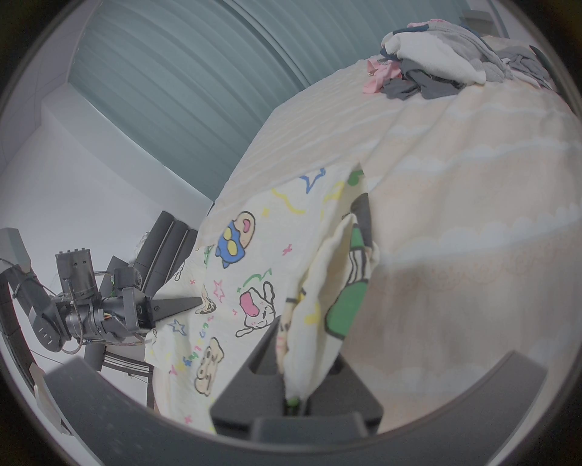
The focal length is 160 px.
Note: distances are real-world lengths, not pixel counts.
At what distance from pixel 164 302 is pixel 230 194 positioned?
0.307 m

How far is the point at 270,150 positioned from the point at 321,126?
0.162 meters

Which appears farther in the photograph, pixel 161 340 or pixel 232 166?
pixel 232 166

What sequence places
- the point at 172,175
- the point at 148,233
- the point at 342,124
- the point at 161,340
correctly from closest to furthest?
the point at 161,340 → the point at 342,124 → the point at 148,233 → the point at 172,175

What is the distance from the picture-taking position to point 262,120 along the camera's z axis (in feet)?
3.693

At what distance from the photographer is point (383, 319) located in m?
0.077

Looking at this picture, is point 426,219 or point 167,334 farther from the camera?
point 167,334

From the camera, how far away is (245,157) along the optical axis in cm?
54.1

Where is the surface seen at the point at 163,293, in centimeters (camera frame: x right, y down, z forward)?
(-16.9, 8.0, 16.4)

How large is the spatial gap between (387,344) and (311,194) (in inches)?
3.73

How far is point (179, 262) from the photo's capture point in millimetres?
1367

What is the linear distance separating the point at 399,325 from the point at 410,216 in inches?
2.87

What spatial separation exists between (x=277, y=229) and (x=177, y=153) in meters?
1.857

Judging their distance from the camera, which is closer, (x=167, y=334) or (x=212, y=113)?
(x=167, y=334)

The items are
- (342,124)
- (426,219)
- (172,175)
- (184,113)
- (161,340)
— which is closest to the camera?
(426,219)

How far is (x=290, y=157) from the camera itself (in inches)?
10.88

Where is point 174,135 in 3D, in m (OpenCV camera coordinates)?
(-1.112, -0.932, 1.137)

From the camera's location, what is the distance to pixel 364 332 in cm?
8.0

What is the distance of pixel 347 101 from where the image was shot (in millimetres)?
277

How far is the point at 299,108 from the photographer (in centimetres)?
50.4

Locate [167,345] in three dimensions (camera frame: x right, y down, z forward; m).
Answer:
(-0.124, 0.112, 0.111)

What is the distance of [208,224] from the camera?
382 mm

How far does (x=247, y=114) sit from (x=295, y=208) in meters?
1.423
